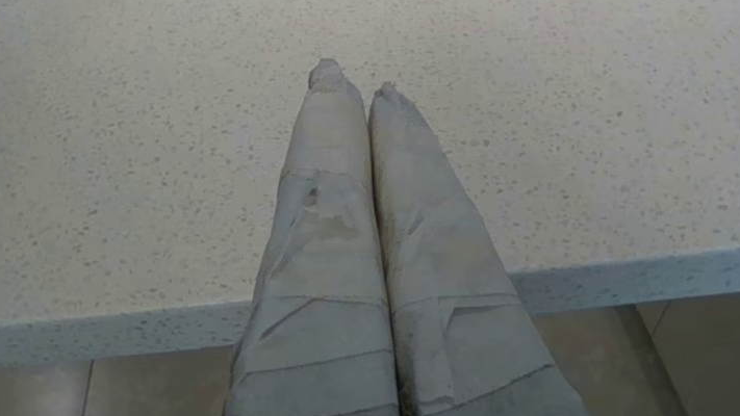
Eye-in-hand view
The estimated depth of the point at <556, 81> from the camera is 39.9 cm.
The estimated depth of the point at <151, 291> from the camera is 30.4 cm.
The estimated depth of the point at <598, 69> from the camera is 40.6 cm.
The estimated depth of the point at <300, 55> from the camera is 42.2 cm.
